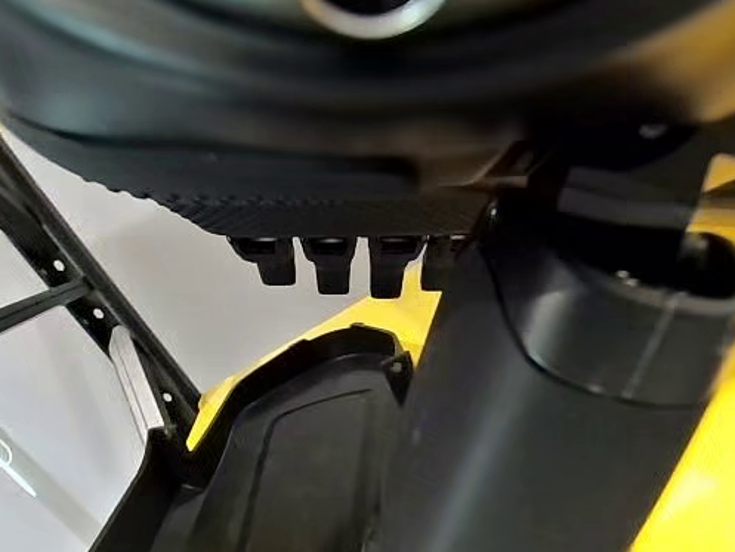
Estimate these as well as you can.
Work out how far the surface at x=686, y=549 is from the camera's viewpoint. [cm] approximately 12.3 centimeters
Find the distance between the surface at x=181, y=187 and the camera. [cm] approximately 6.2 centimeters
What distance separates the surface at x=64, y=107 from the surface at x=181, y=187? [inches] approximately 0.6 inches
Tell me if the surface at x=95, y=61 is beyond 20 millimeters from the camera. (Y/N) Y
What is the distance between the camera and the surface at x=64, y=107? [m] approximately 0.051 meters
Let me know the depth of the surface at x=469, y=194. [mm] approximately 70 millimeters
